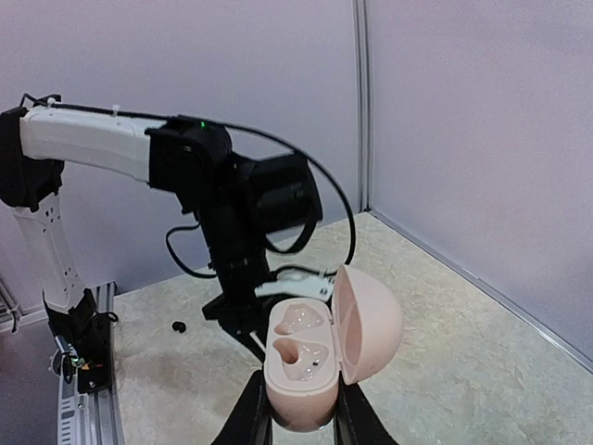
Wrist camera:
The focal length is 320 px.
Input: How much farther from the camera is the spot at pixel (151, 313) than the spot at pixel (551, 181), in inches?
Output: It's 7.3 in deeper.
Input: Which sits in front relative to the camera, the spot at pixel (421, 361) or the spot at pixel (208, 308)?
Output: The nearer one is the spot at pixel (208, 308).
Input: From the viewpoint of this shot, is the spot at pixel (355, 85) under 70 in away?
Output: Yes
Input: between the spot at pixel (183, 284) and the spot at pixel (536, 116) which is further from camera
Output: The spot at pixel (183, 284) is more distant.
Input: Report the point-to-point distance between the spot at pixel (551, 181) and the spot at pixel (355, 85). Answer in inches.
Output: Straight line: 21.0 in.
